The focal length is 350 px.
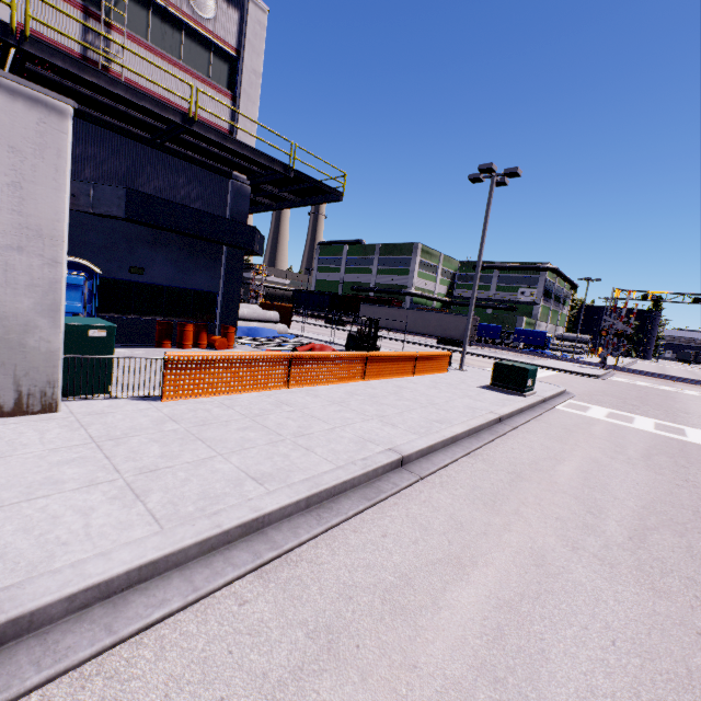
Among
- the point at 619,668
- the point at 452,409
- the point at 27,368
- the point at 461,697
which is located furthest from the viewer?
the point at 452,409

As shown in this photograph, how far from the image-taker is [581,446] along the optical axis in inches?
349

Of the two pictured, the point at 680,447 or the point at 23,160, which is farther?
the point at 680,447

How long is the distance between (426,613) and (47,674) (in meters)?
2.81

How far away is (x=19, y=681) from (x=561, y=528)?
572 cm

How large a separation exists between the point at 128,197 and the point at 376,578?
535 inches

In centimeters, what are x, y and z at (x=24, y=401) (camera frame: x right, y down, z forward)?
(-518, 81, 557)

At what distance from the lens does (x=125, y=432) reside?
5512 millimetres

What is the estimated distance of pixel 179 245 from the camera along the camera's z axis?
1461 cm

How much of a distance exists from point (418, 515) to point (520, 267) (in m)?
65.7

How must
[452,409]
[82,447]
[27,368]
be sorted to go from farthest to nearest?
[452,409] → [27,368] → [82,447]

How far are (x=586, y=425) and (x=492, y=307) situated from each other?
56.5 meters

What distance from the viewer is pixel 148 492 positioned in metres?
4.00

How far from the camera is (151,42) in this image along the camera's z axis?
42.0 feet

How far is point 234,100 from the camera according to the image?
15273 millimetres

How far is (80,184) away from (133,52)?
176 inches

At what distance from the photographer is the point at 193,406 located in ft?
23.4

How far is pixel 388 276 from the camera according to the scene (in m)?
62.4

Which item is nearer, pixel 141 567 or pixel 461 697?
pixel 461 697

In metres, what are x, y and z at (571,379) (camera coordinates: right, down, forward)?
(14.84, 1.95, 23.56)

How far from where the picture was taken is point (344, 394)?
32.2 ft

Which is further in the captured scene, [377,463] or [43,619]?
[377,463]

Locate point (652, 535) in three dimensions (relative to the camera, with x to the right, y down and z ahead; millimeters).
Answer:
(4355, 2664, 5059)
